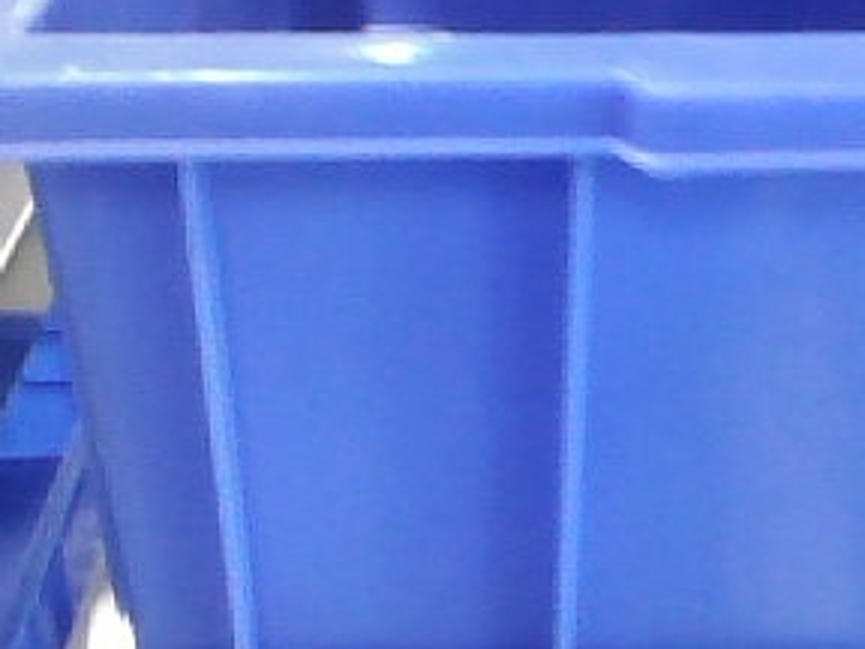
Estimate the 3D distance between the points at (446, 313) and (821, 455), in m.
0.08
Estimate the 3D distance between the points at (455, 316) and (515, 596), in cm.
6.7
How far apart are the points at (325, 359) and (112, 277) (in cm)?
4.1
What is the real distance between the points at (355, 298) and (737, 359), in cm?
7.1
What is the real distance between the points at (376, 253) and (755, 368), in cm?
7.4
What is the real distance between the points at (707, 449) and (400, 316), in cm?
6.5
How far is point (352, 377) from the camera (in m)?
0.27
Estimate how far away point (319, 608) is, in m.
0.30
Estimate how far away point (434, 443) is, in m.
0.28
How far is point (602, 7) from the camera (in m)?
0.70
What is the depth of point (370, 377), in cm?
27.4
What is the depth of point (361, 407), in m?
0.28
